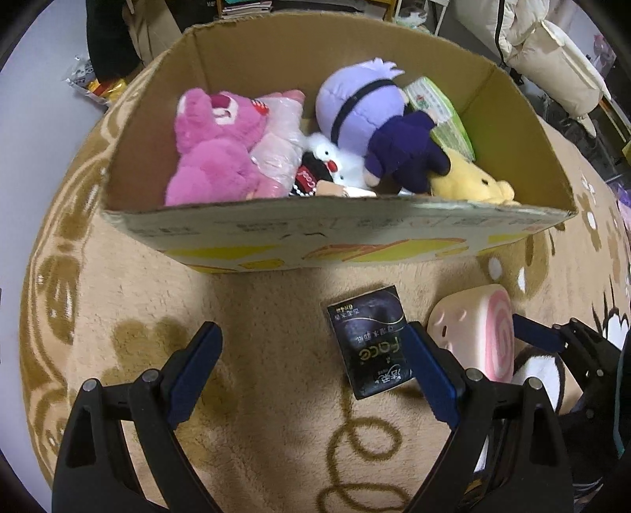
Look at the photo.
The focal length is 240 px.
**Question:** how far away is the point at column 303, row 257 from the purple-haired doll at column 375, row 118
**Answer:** 9.5 cm

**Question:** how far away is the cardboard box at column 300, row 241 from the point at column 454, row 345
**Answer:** 11.3 cm

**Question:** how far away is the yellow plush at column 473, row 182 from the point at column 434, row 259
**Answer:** 7.0 cm

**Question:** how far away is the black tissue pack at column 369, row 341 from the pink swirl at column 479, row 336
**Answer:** 6.8 cm

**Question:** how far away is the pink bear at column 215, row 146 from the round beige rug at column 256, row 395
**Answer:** 15.3 cm

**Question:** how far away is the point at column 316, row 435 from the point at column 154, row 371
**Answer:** 12.1 cm

